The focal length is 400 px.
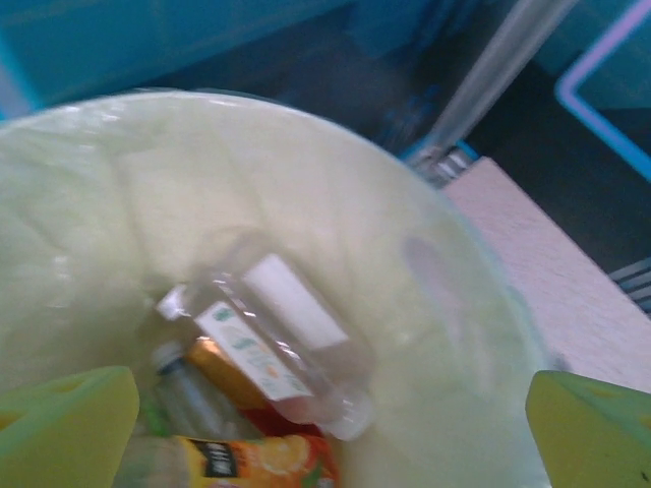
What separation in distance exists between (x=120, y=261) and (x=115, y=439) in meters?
0.188

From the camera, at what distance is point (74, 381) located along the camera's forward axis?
0.082m

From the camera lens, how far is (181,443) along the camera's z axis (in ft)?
0.791

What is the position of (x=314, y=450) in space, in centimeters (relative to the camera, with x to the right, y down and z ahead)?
(-0.8, 16.2, 30.7)

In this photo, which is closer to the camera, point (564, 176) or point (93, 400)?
point (93, 400)

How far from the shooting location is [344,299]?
0.286 metres

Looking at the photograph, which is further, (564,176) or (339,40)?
(564,176)

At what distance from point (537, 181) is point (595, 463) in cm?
59.2

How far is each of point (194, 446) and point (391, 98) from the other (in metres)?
0.351

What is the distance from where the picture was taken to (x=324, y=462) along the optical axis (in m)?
0.306

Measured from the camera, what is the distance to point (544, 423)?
0.086 meters

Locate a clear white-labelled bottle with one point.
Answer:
(270, 346)

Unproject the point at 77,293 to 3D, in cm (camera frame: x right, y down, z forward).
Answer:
(-15.0, 3.0, 23.8)

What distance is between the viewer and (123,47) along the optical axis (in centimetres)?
16.2

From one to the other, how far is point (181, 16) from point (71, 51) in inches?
1.85

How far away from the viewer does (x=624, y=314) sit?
55.2 cm

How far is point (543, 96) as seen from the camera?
1.679 ft

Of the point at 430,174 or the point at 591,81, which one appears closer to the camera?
the point at 591,81

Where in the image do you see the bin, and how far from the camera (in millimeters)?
[417, 244], 214 millimeters
